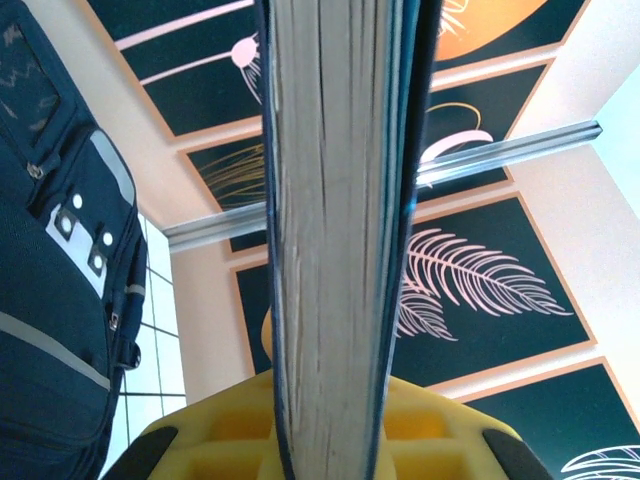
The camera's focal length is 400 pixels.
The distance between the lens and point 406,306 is 76.7 cm.
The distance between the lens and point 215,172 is 69.2 cm.
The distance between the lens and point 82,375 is 31.8 cm.
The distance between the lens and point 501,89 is 69.3 cm.
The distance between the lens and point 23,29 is 35.5 cm.
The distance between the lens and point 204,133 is 59.7 cm.
